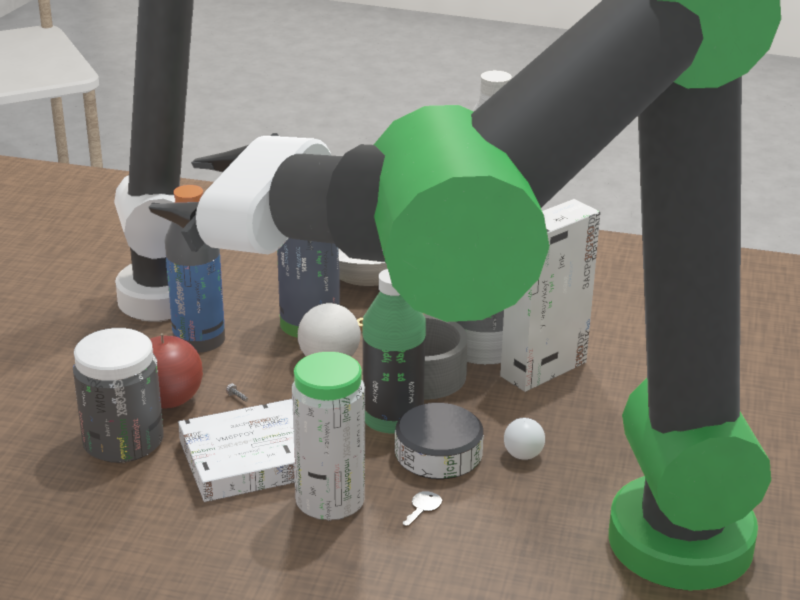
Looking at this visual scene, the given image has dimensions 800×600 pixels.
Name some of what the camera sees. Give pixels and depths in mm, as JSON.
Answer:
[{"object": "jar", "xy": [118, 395], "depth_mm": 1284}]

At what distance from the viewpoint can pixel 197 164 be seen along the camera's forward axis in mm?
1001

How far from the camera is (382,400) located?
135.7 cm

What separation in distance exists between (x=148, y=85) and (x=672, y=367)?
0.648 m

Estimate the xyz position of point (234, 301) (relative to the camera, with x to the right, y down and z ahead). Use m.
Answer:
(-0.191, 0.002, 1.596)

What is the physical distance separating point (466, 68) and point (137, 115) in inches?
122.77

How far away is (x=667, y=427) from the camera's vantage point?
113.7cm

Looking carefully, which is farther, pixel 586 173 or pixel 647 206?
pixel 586 173

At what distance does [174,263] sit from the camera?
1.450 m

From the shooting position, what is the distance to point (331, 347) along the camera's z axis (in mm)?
1440

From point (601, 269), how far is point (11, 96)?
1.820 meters

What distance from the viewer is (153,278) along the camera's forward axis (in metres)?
1.546

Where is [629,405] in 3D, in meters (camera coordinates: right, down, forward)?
(0.200, 0.092, 1.206)

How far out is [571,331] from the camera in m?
1.450

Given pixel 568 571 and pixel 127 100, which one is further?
pixel 127 100

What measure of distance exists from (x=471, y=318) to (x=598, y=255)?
0.898 metres

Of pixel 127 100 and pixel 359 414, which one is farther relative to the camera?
pixel 127 100

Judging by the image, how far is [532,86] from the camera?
2.840 feet
